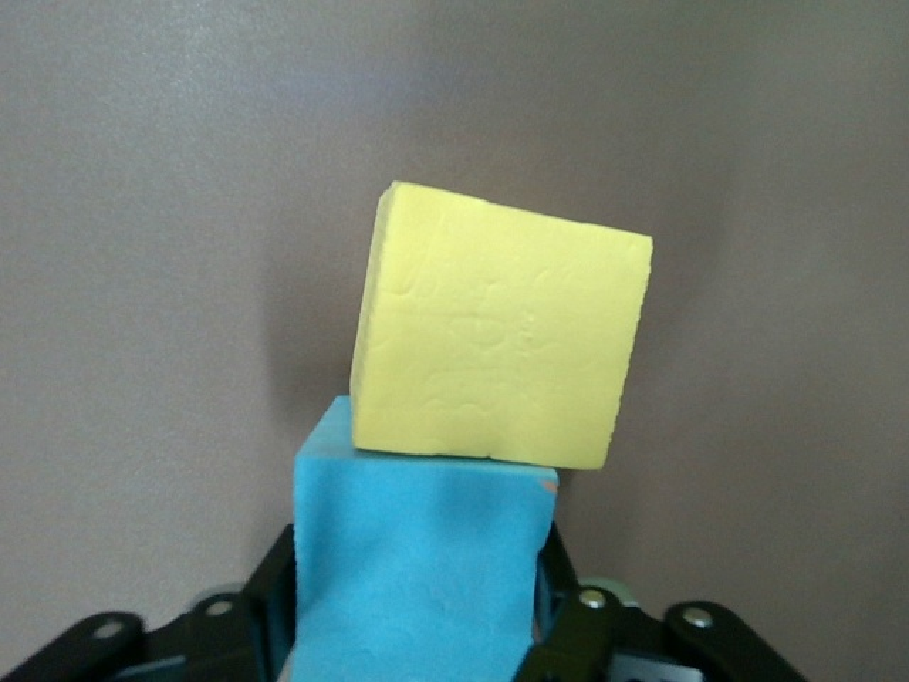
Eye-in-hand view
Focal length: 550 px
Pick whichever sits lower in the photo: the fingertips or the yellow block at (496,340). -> In the photo, the fingertips appear lower than the yellow block at (496,340).
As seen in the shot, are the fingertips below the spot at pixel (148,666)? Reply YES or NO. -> NO.
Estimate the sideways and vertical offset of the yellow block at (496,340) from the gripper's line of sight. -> 1.9 cm right and 6.5 cm up.
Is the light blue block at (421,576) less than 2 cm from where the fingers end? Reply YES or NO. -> NO
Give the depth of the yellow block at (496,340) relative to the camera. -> 12.3 cm, roughly.
